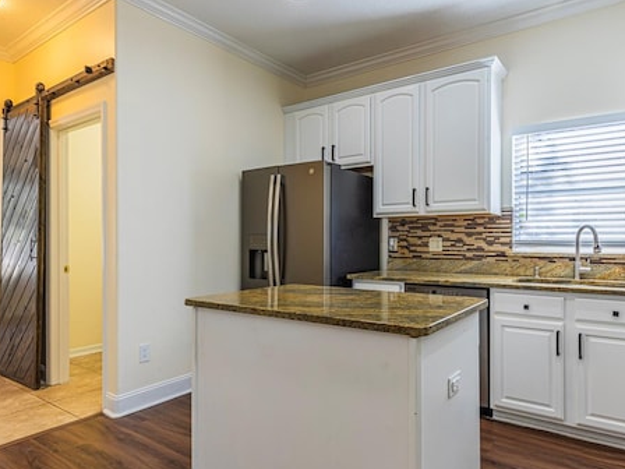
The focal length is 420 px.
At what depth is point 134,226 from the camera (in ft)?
9.68

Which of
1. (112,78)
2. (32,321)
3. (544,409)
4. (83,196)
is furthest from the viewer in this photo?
(83,196)

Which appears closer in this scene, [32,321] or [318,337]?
[318,337]

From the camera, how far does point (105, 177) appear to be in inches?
117

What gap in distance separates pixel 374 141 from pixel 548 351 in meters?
2.02

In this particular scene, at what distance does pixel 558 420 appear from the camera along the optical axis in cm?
224

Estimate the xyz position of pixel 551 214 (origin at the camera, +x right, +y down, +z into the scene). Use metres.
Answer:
(1.73, -0.15, 2.83)

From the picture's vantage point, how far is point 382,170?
3340 millimetres

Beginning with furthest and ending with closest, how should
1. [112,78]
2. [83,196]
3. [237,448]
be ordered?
[83,196] > [112,78] > [237,448]

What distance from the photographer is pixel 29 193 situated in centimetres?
357

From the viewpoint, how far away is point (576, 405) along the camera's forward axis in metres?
2.18

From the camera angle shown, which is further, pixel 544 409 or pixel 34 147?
pixel 34 147

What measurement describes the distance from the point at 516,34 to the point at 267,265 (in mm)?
2606

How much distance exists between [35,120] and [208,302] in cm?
274

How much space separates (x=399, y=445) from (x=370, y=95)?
2.84m

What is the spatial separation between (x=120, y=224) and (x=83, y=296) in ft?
7.14

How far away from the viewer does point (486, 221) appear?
3104mm

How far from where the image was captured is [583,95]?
2.69m

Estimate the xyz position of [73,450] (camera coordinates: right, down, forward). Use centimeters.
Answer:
(-128, 117, 244)

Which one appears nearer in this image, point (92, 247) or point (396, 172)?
point (396, 172)

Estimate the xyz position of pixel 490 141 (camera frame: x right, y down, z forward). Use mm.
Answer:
(1265, -657, 2826)

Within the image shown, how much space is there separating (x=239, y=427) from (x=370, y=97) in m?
2.69

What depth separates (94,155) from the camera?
470 cm
